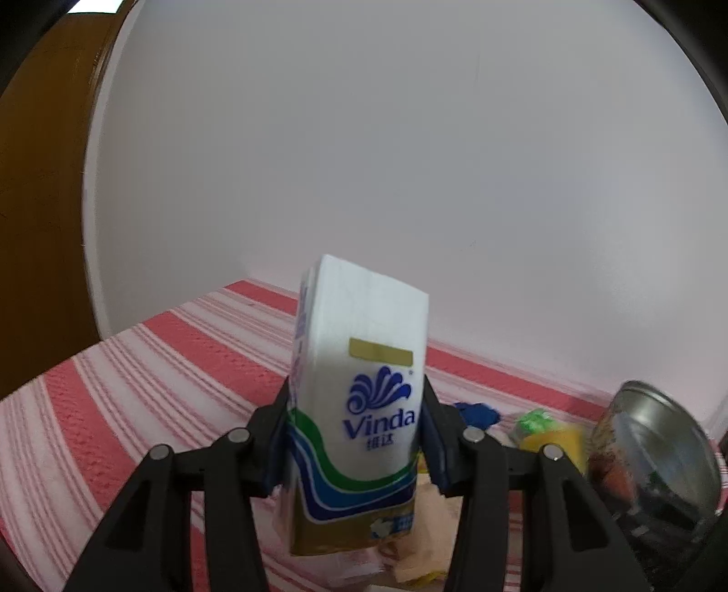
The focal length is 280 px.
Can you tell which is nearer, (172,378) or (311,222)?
(172,378)

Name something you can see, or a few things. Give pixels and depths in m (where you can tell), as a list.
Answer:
- steel bowl (660, 460)
- red-and-white striped cloth (137, 387): 0.233 m
- white Vinda tissue pack (364, 355): 0.093 m

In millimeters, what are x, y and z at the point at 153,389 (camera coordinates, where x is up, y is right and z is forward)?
(-88, -229, 240)

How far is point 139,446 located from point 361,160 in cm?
44.8

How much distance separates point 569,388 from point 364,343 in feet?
1.380

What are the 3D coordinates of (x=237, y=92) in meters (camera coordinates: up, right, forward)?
(0.442, -0.247, 0.400)

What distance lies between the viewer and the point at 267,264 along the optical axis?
510 mm

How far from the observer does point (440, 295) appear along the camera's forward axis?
1.327ft

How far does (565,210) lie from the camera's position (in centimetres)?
28.2

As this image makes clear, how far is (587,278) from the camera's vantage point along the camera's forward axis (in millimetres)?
299

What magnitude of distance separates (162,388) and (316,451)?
0.268 metres

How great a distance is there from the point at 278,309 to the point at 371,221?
0.687 ft

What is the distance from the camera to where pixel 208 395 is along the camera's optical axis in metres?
0.258

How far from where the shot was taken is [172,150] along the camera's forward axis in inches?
20.49

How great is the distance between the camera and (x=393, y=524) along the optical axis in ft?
0.283

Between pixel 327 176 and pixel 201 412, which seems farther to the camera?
pixel 327 176

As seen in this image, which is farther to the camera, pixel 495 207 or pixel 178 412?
pixel 495 207

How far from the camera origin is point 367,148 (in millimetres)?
362
